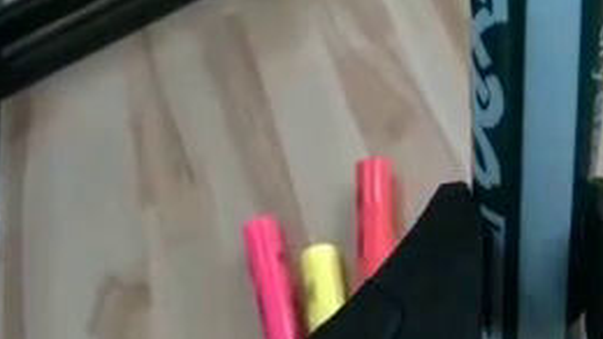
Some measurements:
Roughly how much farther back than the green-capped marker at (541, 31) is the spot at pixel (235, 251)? about 34.2 cm
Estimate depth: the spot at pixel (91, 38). about 55.8 cm
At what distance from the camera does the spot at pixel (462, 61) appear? about 41.7 cm
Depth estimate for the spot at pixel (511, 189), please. about 9.0 cm
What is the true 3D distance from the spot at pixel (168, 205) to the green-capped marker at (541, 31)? about 39.4 cm
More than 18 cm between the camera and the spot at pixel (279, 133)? yes
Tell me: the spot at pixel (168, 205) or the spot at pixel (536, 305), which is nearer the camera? the spot at pixel (536, 305)
